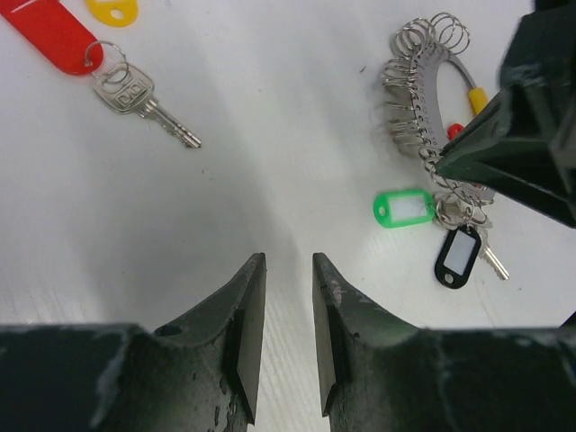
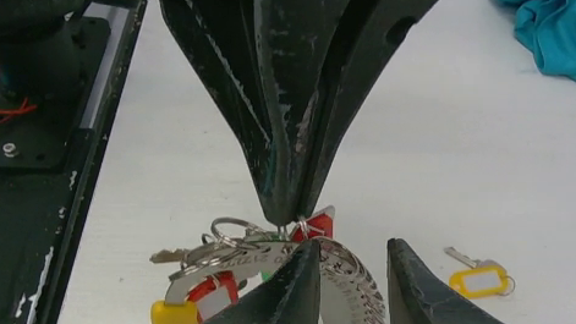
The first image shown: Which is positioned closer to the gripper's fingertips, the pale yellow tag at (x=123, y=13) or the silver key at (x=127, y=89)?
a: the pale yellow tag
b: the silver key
b
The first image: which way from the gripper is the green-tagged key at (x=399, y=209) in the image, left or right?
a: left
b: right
b
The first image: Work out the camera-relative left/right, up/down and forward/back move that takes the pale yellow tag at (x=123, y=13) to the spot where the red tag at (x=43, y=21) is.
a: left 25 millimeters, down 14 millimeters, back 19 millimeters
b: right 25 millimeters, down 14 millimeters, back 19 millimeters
a
